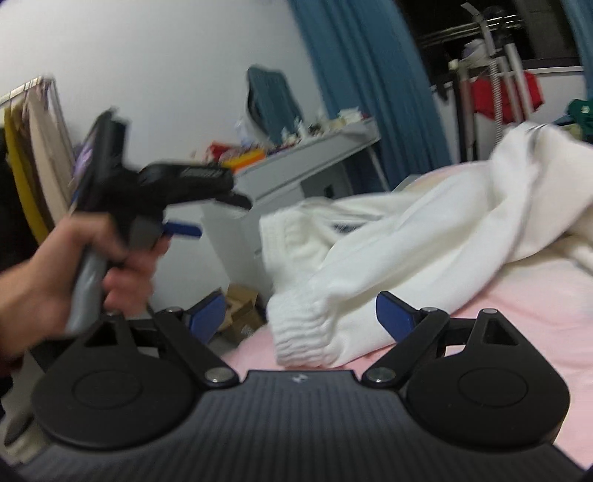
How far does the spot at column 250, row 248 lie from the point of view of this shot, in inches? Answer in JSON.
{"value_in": 46.4}

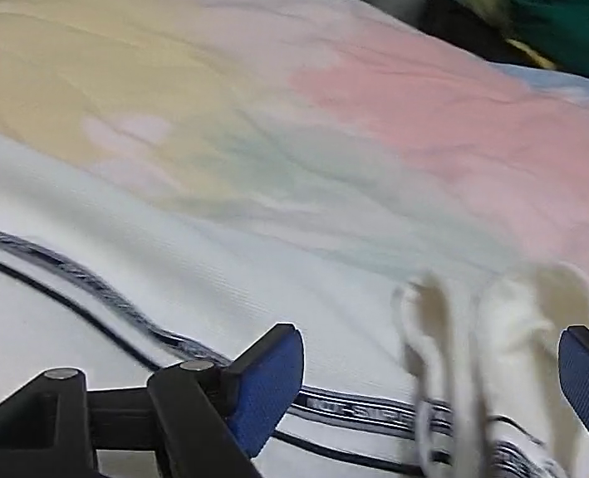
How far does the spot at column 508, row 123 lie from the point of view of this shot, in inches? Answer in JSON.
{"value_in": 21.8}

